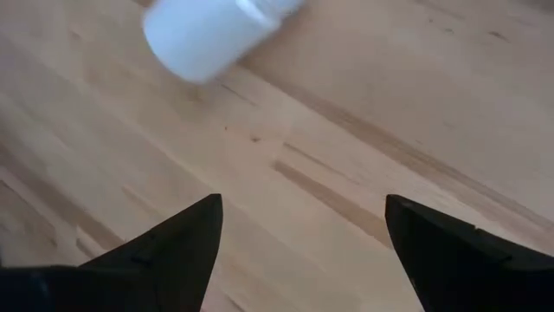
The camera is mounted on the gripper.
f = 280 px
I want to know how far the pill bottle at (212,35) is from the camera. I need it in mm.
113 mm
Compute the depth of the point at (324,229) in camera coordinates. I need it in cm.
16.2 cm
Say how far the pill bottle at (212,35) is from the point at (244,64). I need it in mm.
35 mm
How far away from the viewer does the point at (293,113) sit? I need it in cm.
14.5 cm
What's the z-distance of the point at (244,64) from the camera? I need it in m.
0.148 m
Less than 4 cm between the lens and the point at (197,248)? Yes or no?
no
